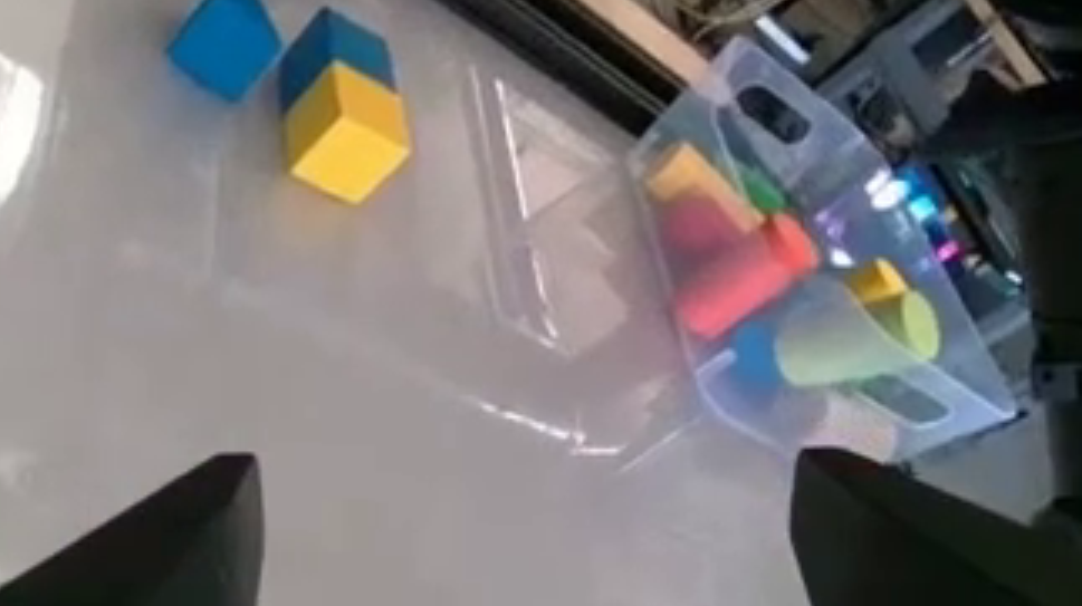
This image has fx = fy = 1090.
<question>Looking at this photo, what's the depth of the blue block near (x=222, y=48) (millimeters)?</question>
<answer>roughly 357 mm</answer>
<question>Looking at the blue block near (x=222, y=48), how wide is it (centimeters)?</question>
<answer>roughly 2.8 cm</answer>
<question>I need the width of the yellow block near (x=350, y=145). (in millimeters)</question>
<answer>roughly 39 mm</answer>
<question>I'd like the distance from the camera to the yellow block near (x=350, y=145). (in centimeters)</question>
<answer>roughly 36.1 cm</answer>
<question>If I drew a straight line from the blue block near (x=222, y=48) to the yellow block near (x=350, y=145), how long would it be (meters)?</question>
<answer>roughly 0.052 m</answer>
